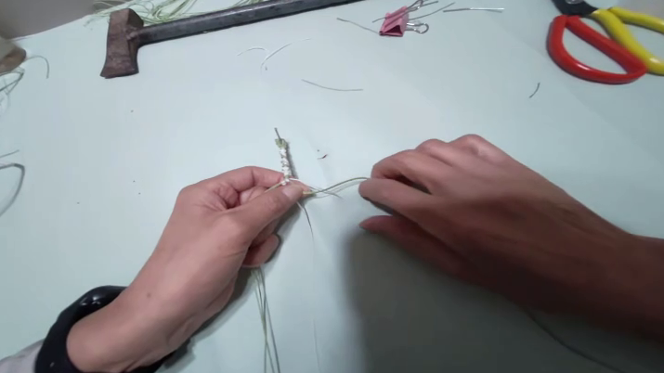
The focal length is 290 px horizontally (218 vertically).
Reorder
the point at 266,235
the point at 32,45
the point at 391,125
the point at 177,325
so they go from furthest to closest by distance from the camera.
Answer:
the point at 32,45 > the point at 391,125 > the point at 266,235 > the point at 177,325

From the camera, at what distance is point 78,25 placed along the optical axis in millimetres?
278

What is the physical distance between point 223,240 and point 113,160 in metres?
0.18

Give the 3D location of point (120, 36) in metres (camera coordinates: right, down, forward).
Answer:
(-0.226, -0.213, 0.246)

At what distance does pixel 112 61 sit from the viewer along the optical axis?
0.25 meters

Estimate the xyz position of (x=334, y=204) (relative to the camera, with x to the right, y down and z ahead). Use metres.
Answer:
(0.000, 0.015, 0.220)

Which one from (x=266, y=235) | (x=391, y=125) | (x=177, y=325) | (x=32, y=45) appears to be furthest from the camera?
(x=32, y=45)

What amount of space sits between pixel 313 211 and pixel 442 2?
0.937 feet

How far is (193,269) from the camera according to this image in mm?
138

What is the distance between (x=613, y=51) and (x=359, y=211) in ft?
0.84

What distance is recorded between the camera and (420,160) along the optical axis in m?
0.17

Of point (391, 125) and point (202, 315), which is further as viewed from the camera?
point (391, 125)

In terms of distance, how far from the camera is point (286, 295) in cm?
21.0

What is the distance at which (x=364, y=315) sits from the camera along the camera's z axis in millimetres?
203

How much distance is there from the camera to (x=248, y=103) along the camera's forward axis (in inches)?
9.61

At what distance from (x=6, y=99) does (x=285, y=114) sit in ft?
1.11

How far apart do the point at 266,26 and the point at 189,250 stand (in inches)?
11.45

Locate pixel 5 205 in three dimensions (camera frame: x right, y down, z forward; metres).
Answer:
(-0.303, 0.027, 0.230)

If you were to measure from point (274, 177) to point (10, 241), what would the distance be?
9.66 inches

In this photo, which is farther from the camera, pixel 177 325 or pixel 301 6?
pixel 301 6

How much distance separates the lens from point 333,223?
21.7cm

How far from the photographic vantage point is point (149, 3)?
11.01 inches
